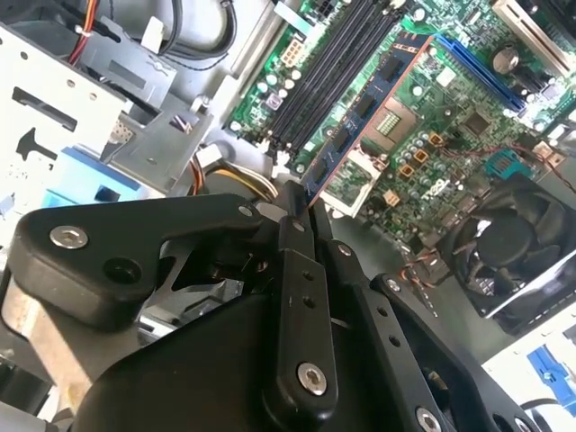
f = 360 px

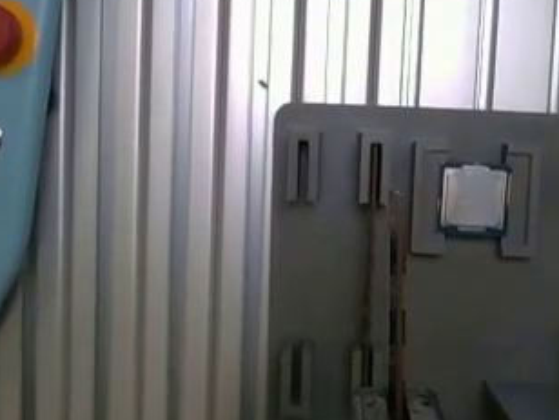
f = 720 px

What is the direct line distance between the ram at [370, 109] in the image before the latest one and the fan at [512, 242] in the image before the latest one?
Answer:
Close to 19.1 cm.
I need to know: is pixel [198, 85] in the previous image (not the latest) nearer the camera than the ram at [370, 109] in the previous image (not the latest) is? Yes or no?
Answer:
no
